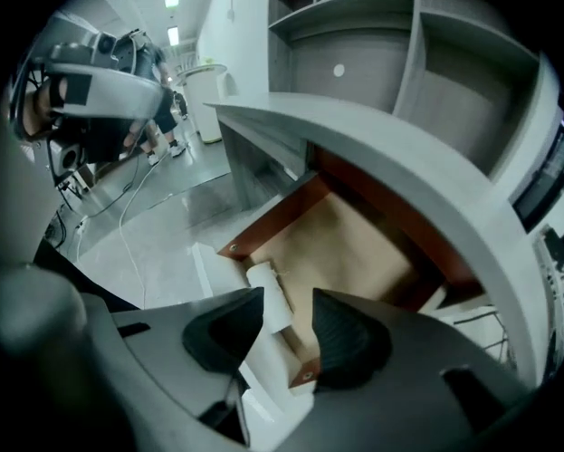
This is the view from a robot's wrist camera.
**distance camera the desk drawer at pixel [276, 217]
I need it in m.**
Roughly 0.174m.

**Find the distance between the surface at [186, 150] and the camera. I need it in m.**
1.026m or so.

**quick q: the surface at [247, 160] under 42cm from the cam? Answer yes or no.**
no

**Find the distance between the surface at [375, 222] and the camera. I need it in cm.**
Around 15.8cm.

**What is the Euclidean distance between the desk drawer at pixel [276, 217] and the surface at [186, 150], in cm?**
Best guess: 140.5cm.

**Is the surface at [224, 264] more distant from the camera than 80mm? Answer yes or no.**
yes

